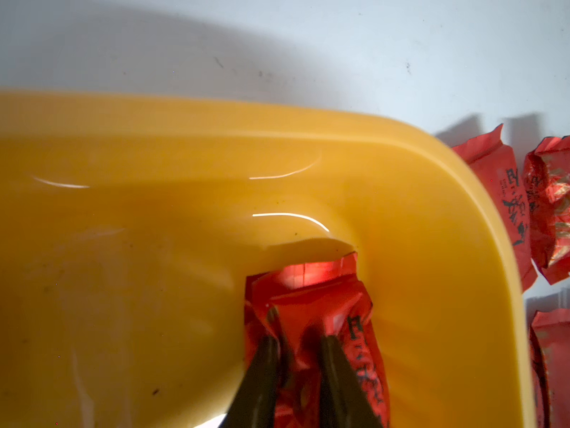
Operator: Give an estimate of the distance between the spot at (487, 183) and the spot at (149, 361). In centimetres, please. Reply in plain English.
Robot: Close to 19.2 centimetres.
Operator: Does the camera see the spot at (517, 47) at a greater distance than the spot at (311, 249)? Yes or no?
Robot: yes
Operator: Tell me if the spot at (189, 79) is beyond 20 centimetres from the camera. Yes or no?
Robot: no
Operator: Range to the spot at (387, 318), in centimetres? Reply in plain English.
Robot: 10.4 centimetres from the camera.
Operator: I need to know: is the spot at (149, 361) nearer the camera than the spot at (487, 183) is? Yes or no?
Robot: yes
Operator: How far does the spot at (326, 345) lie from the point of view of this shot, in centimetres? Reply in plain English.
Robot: It's 8.4 centimetres away.
